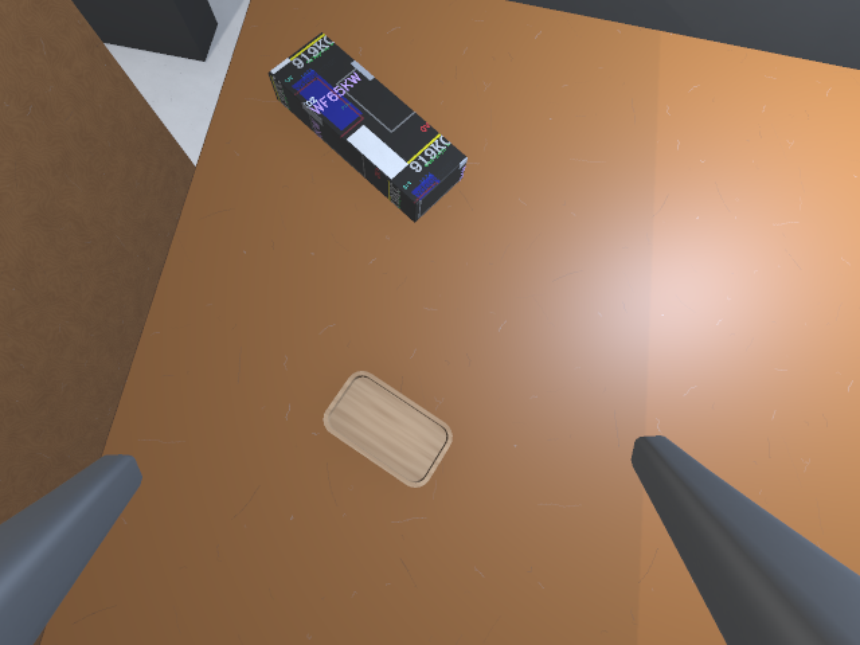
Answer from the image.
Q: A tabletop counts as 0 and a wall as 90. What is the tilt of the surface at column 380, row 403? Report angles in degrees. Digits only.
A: 0
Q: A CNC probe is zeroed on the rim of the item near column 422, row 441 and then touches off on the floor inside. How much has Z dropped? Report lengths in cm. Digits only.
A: 1.2
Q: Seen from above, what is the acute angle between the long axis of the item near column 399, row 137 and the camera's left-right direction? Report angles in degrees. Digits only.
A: 43
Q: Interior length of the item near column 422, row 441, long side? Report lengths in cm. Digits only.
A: 9.0
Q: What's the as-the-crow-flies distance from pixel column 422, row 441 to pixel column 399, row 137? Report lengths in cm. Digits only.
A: 26.2
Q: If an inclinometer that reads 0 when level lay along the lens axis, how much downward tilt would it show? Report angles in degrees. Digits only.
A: 76
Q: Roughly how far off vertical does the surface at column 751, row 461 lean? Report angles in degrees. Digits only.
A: 90
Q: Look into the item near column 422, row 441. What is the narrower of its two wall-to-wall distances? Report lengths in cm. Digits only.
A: 4.9
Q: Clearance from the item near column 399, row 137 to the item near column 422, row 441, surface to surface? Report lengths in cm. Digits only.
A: 14.5
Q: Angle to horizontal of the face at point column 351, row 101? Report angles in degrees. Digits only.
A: 0
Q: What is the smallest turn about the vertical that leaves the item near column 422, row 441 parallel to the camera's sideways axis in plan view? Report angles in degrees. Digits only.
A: 33
